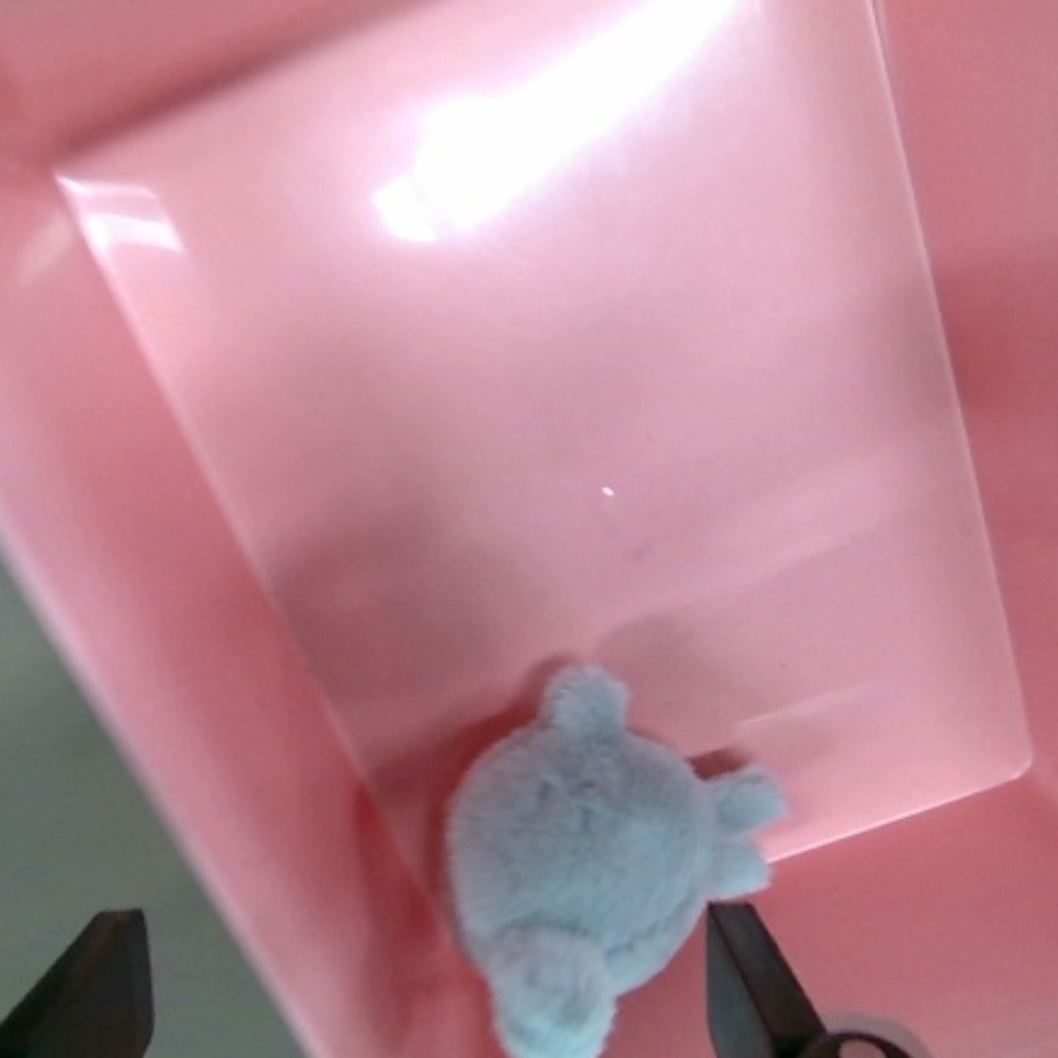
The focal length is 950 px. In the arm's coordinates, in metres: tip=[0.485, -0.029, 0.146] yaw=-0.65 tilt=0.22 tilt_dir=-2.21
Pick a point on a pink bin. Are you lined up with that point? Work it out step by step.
Pink bin: at (678, 357)
Going straight down, the gripper lands at: (450, 615)
Gap right in the picture ≈ 0.069 m
Gap up in the picture ≈ 0.080 m
Picture right, in the arm's axes = (cos(yaw), sin(yaw)) = (cos(-0.65), sin(-0.65)) = (0.796, -0.605)
Picture up, in the arm's axes = (-sin(yaw), cos(yaw)) = (0.605, 0.796)
Move = gap right × picture right + gap up × picture up = 0.069 × (0.796, -0.605) + 0.080 × (0.605, 0.796) = (0.103, 0.022) m
Target = tip + move = (0.485, -0.029) + (0.103, 0.022) = (0.588, -0.007) m
Length of the move = √(0.103² + 0.022²) = 0.105 m
Lined up (within 0.02 m)? 0.105 ≥ 0.02, so no
